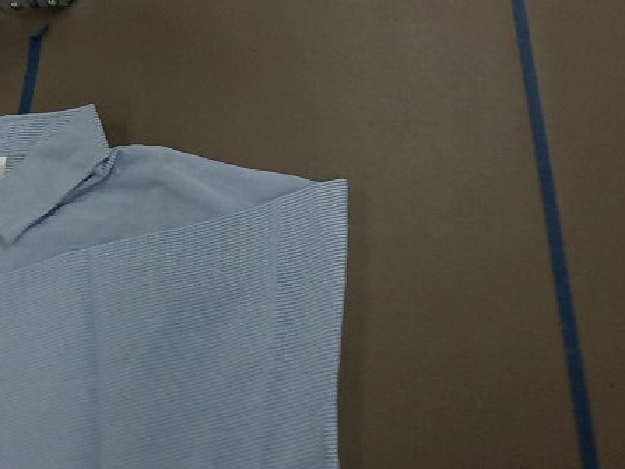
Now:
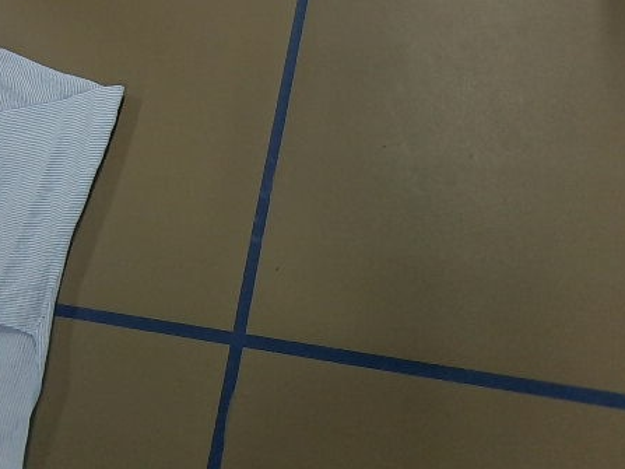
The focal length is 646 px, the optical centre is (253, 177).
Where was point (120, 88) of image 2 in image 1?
[344, 182]
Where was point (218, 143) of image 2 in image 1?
[484, 237]
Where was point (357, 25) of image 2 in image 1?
[600, 81]
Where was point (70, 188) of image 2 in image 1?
[313, 318]
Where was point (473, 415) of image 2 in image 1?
out of view
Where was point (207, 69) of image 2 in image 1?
[437, 148]
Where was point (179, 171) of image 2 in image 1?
[446, 278]
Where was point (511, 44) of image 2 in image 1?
out of view
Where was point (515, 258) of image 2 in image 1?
out of view
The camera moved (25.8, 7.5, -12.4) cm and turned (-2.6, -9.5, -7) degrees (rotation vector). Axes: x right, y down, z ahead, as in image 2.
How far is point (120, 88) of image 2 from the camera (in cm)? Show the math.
Match in image 1: (344, 182)
Lens distortion: small
With the camera's turn undone = (344, 182) rotated by (2.6, 9.5, 7) degrees = (457, 171)
Parallax in x = 457 − 120 = 337 px
Pixels from centre = 457 − 253 = 204 px
Depth = (focal length × move right − pixels from centre × move ahead) / parallax = (646 × 25.8 − 204 × (-12.4)) / 337 = (16666.8 − (-2529.6)) / 337 = 19196.4 / 337 = 57.0 cm
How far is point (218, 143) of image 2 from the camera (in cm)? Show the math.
Match in image 1: (484, 237)
Lens distortion: small
With the camera's turn undone = (484, 237) rotated by (2.6, 9.5, 7) degrees = (604, 248)
Parallax in x = 604 − 218 = 386 px
Pixels from centre = 604 − 253 = 351 px
Depth = (focal length × move right − pixels from centre × move ahead) / parallax = (646 × 25.8 − 351 × (-12.4)) / 386 = (16666.8 − (-4352.4)) / 386 = 21019.2 / 386 = 54.5 cm
